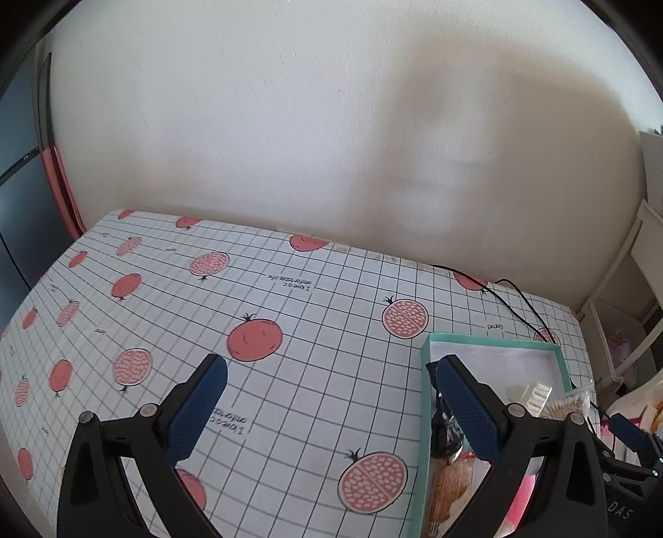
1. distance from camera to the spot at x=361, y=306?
33.7 centimetres
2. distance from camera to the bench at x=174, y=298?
32.9 centimetres
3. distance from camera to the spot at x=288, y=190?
46.1 centimetres
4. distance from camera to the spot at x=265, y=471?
18.7 centimetres
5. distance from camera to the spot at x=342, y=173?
41.0 centimetres
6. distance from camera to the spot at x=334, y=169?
41.0 centimetres
